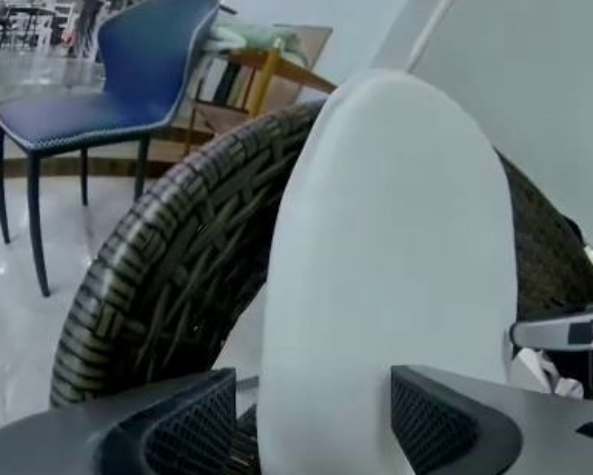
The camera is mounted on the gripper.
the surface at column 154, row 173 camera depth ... 110.9 centimeters
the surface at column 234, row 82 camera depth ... 137.9 centimeters
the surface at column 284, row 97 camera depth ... 114.1 centimeters
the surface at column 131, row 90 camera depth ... 52.9 centimeters
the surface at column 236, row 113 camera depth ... 100.6 centimeters
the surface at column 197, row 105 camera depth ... 89.6 centimeters
